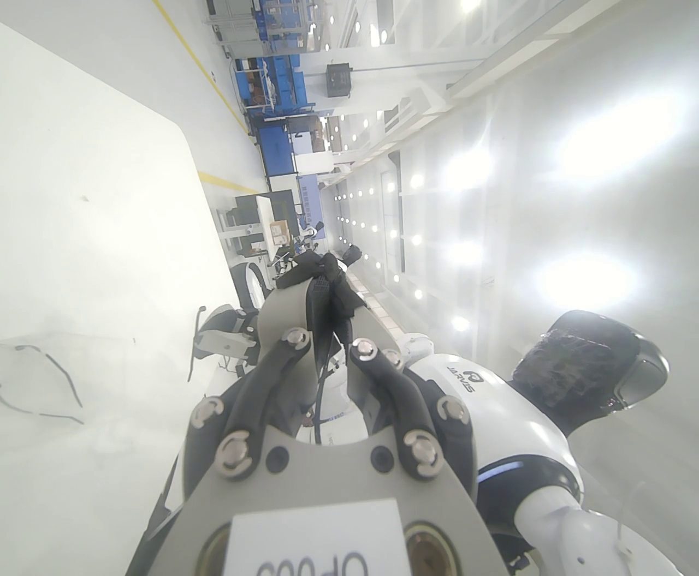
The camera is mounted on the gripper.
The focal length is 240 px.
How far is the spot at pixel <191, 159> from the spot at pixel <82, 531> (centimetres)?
77.1 cm
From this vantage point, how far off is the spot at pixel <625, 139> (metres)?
2.341 m
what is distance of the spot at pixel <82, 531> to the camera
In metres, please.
0.248 m
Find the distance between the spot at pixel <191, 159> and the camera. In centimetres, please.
69.4 cm
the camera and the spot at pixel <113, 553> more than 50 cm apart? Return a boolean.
false
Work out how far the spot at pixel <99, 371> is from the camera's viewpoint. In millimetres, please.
302 mm
